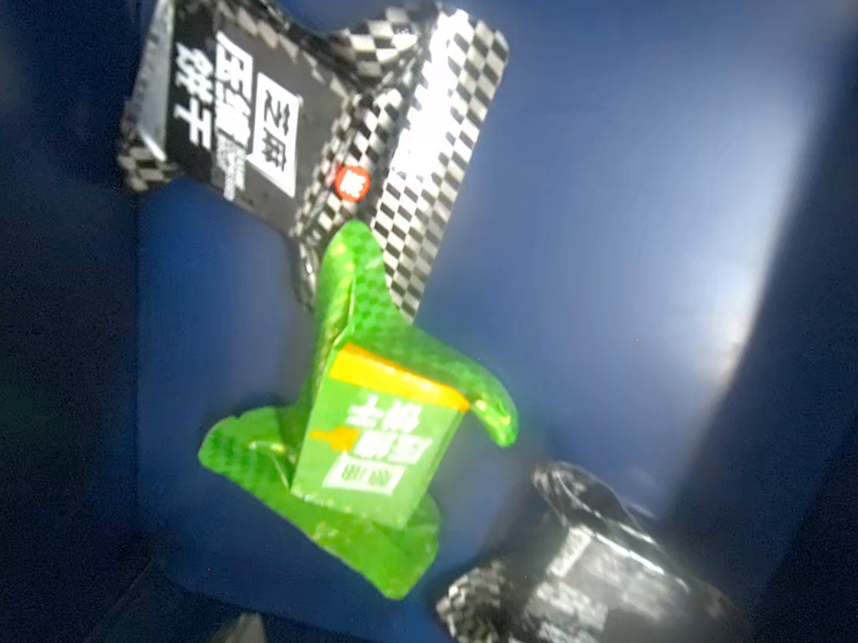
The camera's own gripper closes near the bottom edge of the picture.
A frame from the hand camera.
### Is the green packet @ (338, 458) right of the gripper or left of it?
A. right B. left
B. left

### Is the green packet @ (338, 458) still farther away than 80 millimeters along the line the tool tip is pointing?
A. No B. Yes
A. No

